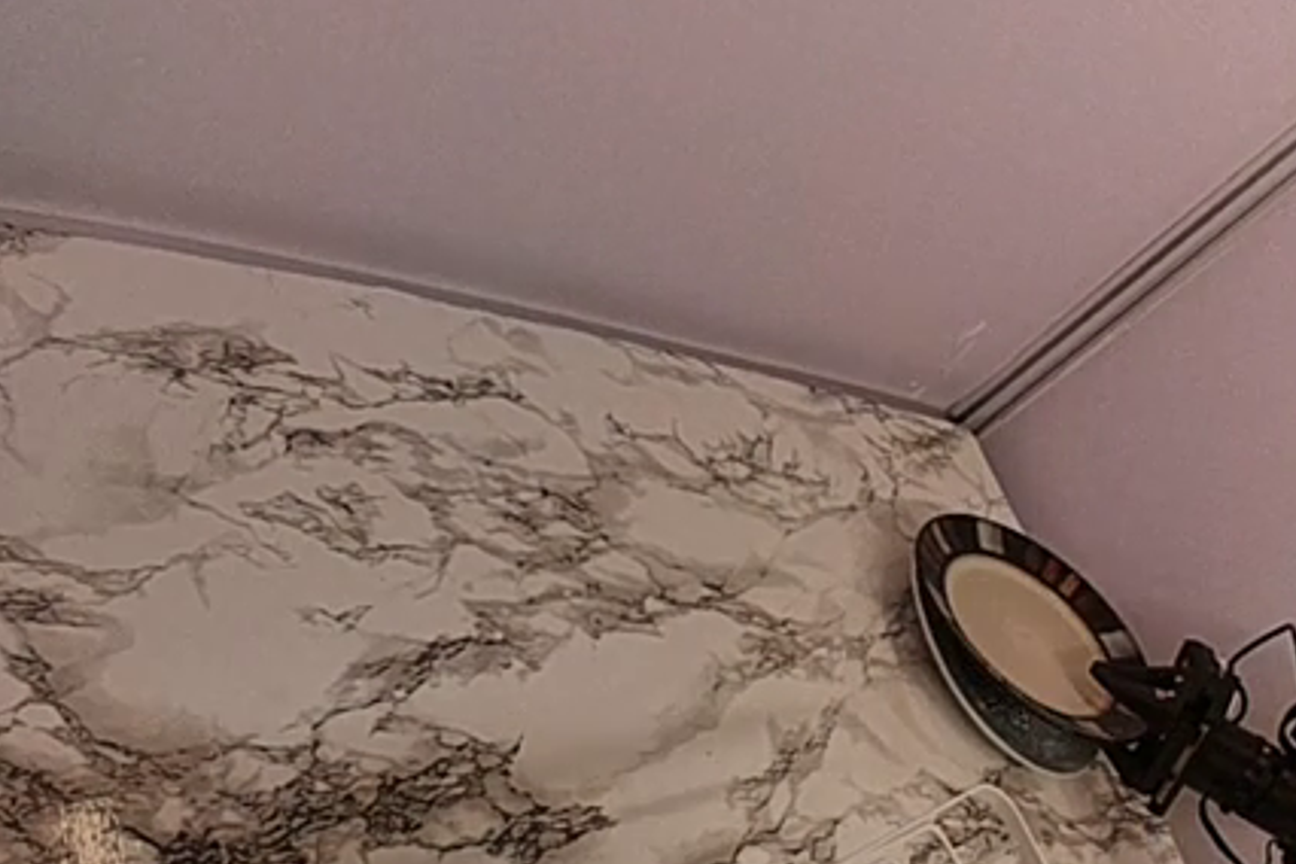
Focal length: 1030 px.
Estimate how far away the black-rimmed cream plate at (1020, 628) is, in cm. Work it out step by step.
Physical size: about 20.3 cm
Edge pixels: (939, 519), (1100, 744)
Size in pixels = sqrt((1100 - 939)^2 + (744 - 519)^2) = 277 px
Distance = focal length * physical size / size in pixels = 1030 * 20.3 / 277 = 75.5 cm
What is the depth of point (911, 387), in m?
0.937
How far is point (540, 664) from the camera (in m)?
0.482
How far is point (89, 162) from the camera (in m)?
0.414
